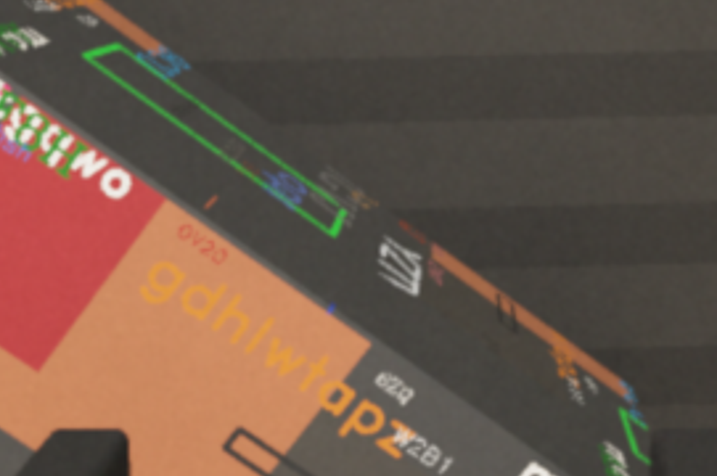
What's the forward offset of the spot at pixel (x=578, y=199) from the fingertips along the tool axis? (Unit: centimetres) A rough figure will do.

The spot at pixel (x=578, y=199) is 8 centimetres ahead.

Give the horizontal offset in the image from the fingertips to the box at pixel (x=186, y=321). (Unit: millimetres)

30 millimetres to the left, roughly.

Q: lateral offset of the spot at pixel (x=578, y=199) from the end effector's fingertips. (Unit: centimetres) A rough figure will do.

Best guess: 3 centimetres to the right.

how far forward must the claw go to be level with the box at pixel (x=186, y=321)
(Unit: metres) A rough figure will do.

Estimated 0.01 metres.

